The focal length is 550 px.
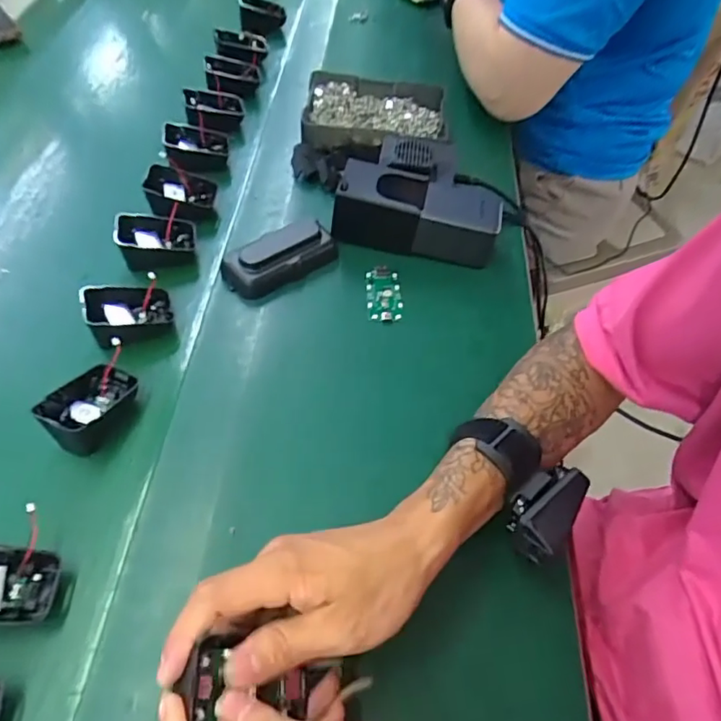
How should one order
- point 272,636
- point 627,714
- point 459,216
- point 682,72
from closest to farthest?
point 272,636 → point 627,714 → point 459,216 → point 682,72

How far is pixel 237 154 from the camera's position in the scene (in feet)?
2.128

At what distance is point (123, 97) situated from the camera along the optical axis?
2.570 feet

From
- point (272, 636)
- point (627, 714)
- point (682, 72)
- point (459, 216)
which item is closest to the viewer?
point (272, 636)

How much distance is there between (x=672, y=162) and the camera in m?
1.680

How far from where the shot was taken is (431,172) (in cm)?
55.7

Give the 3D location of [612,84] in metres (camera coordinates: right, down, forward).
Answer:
(0.328, -0.360, 0.721)

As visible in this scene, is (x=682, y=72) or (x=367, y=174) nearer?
(x=367, y=174)

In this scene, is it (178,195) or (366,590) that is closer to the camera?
(366,590)

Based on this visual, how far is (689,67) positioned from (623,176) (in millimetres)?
155

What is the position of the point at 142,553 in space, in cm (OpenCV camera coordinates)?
(-14.3, 12.6, 36.2)

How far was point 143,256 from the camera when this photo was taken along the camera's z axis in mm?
507

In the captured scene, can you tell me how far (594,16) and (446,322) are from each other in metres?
0.402

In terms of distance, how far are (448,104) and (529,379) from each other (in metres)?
0.398

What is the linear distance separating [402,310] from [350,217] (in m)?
0.105

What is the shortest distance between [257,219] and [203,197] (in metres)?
0.063

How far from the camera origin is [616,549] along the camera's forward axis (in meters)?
0.460

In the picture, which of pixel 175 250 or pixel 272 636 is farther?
pixel 175 250

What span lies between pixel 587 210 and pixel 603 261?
0.443 feet

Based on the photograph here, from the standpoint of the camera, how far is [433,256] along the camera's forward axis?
547 millimetres

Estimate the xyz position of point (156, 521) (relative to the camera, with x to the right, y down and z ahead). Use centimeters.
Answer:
(-13.8, 10.9, 37.4)

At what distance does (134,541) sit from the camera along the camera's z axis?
36.3cm

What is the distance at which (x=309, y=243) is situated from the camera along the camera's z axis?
1.685ft
